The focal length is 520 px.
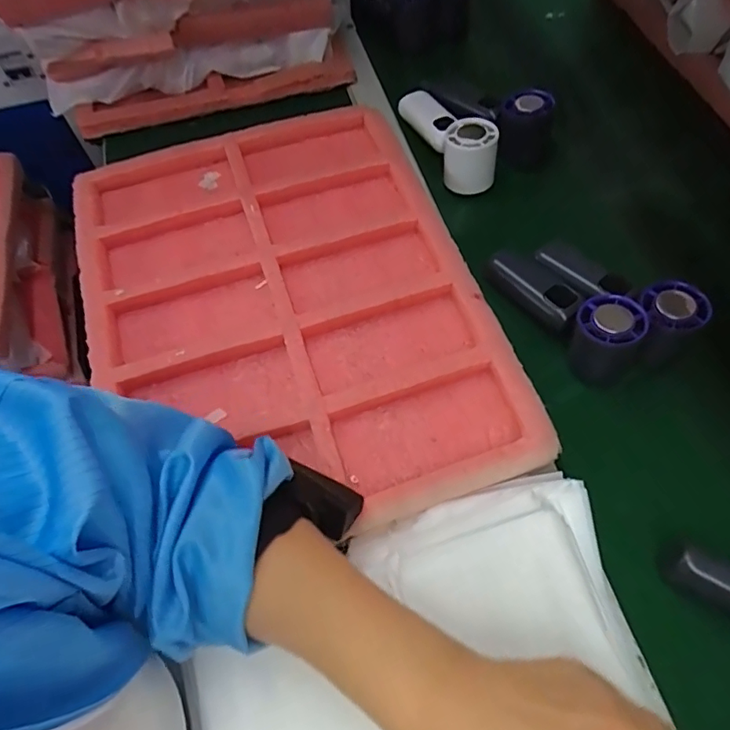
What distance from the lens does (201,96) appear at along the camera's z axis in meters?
0.622

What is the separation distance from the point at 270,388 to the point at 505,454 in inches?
7.69

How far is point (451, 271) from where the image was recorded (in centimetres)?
46.6

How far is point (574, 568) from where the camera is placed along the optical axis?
331 mm

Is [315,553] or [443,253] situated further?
[443,253]

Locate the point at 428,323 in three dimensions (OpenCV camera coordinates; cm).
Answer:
(5.7, -3.6, 45.6)

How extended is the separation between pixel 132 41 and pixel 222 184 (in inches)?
7.36

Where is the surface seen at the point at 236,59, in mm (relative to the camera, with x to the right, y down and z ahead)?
(-159, -378, 637)

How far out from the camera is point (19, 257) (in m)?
0.718

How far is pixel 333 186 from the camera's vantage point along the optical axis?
53.4cm

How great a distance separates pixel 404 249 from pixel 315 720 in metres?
0.381

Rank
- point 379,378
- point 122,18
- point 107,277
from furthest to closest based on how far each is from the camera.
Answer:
1. point 122,18
2. point 107,277
3. point 379,378

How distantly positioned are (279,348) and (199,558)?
20.6 centimetres

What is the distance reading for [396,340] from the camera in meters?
0.454

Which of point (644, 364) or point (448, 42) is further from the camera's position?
point (448, 42)

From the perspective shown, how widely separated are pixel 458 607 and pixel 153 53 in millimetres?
620

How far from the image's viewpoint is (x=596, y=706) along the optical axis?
0.783 ft

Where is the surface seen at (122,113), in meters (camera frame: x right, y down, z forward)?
(-0.279, -0.289, 0.593)

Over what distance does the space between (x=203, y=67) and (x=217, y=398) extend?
43.9 cm

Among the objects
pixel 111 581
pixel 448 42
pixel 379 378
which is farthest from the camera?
pixel 448 42

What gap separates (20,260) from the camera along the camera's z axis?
2.371ft

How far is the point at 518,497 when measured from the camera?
0.362 meters

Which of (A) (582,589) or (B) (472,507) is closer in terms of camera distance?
(A) (582,589)
